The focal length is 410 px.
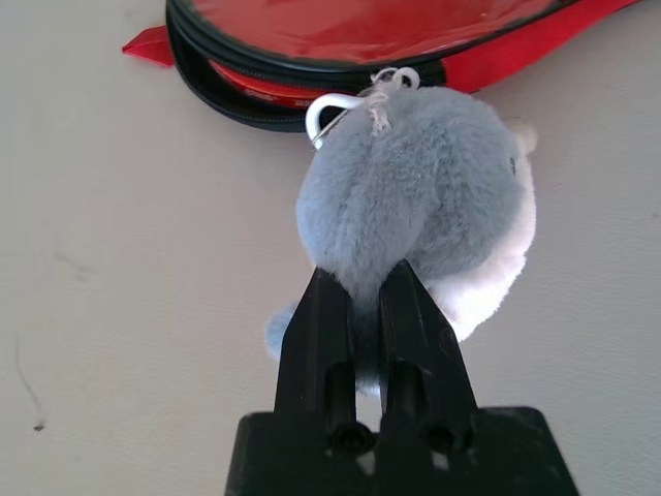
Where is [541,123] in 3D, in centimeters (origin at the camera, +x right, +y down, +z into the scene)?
(9.3, -5.6, 17.9)

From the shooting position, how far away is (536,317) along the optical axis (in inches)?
6.20

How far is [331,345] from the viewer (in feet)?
0.275

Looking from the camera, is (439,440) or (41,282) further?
(41,282)

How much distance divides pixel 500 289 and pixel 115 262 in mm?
165

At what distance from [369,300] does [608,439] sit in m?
0.111

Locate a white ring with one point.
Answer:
[332,110]

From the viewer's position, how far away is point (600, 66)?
0.596ft

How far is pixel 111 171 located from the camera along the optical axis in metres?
0.204

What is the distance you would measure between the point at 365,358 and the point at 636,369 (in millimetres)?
114

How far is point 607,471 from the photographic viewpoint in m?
0.140

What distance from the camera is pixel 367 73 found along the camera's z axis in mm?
160

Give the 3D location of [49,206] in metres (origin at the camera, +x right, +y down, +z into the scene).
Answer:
(-0.140, -0.022, 0.202)

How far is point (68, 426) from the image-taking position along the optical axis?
17.0 centimetres

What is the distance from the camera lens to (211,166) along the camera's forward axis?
19.7 centimetres

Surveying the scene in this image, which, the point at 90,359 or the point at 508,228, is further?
the point at 90,359

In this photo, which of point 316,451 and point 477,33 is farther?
point 477,33
